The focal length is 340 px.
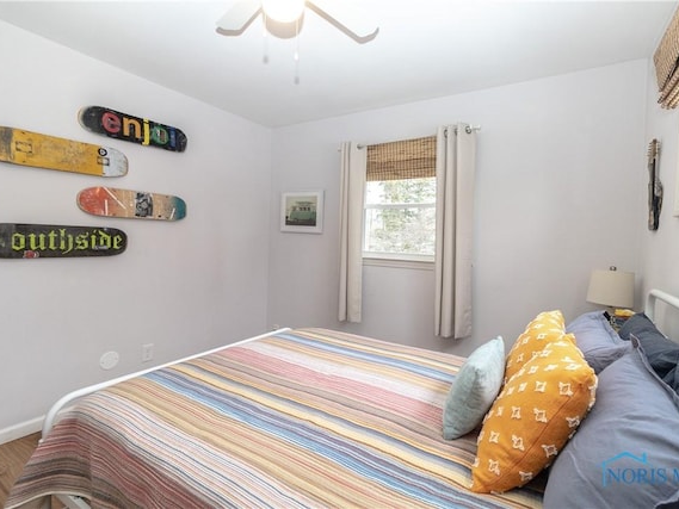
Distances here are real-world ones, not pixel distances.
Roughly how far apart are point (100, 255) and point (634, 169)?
3588mm

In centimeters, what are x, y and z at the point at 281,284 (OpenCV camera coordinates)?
(-62, 32, 364)

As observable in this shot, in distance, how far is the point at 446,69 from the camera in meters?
2.31

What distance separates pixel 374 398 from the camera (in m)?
1.32

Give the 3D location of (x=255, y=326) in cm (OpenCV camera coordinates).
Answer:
(-89, 77, 363)

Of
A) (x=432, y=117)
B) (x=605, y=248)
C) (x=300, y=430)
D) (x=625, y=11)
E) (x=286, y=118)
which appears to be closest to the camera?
(x=300, y=430)

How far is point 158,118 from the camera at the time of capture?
270cm

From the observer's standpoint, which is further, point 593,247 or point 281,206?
point 281,206

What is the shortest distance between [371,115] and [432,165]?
2.63 feet

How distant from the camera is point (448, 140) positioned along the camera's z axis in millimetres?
2555

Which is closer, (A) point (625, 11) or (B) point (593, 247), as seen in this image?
(A) point (625, 11)

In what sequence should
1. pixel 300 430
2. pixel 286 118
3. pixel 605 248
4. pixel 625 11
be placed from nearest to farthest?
pixel 300 430 < pixel 625 11 < pixel 605 248 < pixel 286 118

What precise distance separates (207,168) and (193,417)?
2430 mm

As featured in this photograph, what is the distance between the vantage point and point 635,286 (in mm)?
2113

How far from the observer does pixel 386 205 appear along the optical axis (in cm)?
304

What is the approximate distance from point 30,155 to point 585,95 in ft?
11.6

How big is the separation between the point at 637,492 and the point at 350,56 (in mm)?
2383

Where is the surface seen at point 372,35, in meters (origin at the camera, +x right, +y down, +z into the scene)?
(0.15, -0.99, 1.52)

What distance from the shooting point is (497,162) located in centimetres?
252

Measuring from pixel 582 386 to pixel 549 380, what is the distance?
0.23 feet

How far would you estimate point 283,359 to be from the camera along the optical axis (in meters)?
1.71

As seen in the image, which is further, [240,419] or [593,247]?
[593,247]

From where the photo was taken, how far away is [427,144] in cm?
271
